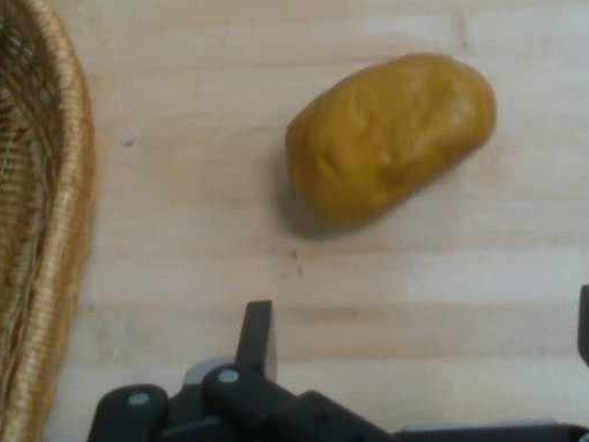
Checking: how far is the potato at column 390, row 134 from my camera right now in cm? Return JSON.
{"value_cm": 26.9}
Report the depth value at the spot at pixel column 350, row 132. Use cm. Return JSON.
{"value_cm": 27.1}
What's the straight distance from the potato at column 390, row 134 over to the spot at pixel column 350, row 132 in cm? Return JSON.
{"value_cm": 1.6}
